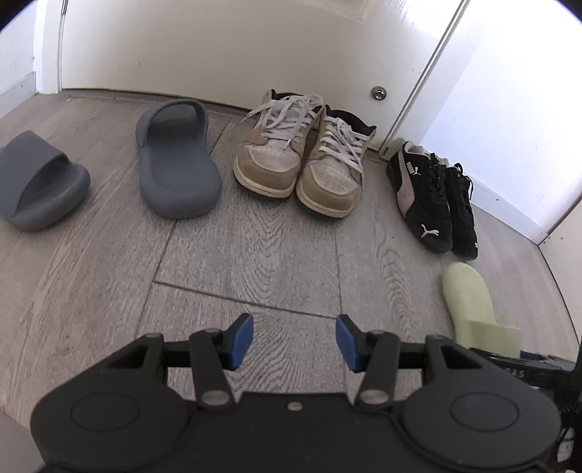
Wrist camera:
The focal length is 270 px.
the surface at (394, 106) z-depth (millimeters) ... 455
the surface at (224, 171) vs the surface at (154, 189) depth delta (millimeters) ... 99
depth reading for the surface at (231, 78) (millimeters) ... 422
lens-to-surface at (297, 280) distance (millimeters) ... 283
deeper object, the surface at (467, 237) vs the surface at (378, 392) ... surface at (467, 237)
